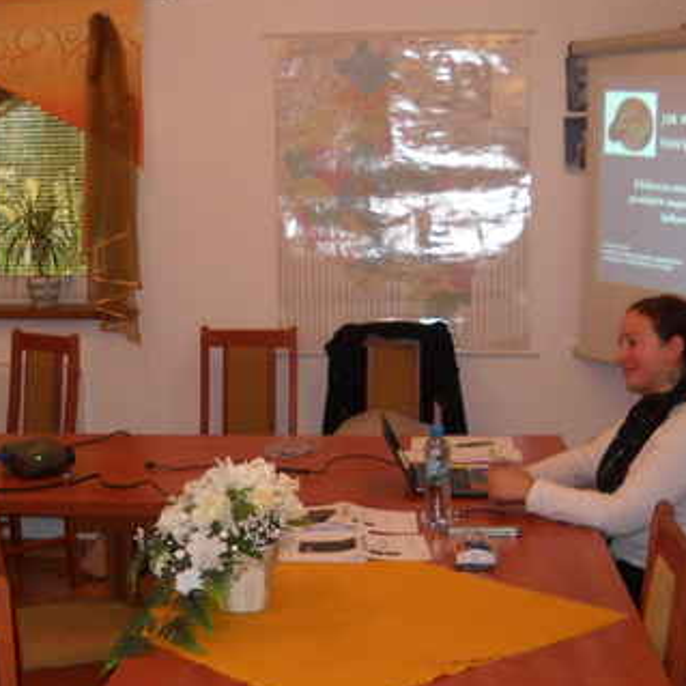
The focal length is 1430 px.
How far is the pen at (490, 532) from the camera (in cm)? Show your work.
Opposite edges: (449, 532), (521, 532)
Real span parallel to the image plane ≈ 16.7 cm
Span in pixels = 521 − 449 = 72 px
Depth = focal length × real span / span in pixels = 1430 × 16.7 / 72 = 331.7 cm
